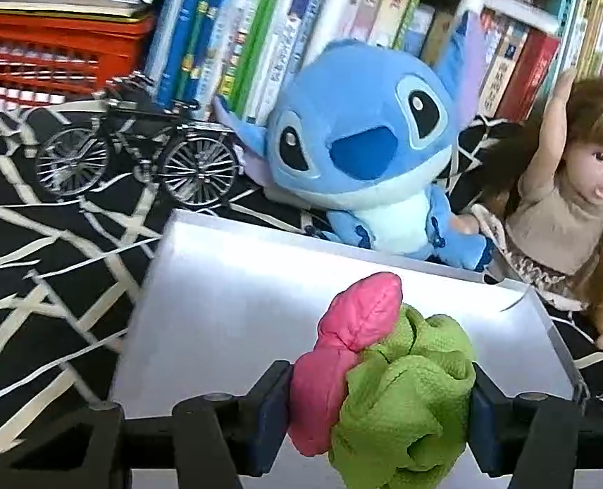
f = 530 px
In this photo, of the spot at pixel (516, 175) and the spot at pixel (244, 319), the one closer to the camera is the spot at pixel (244, 319).
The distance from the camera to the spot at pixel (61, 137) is 389 mm.
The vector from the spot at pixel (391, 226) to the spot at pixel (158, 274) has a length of 182 mm.
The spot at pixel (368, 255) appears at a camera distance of 393 mm.
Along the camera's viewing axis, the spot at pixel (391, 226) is 403 mm out.
